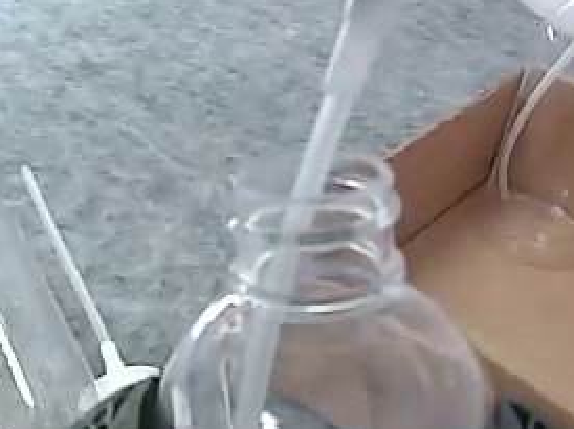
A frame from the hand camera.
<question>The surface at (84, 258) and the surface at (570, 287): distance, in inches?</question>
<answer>Roughly 7.0 inches in a straight line.</answer>
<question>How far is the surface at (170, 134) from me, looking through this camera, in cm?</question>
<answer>Maybe 37.5 centimeters.</answer>
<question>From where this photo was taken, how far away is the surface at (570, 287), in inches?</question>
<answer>That's 13.7 inches.</answer>
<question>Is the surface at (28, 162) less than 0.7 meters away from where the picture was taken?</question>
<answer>Yes</answer>
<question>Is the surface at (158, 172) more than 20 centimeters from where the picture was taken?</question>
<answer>Yes</answer>
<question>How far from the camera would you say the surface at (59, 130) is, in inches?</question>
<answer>The depth is 14.3 inches.</answer>
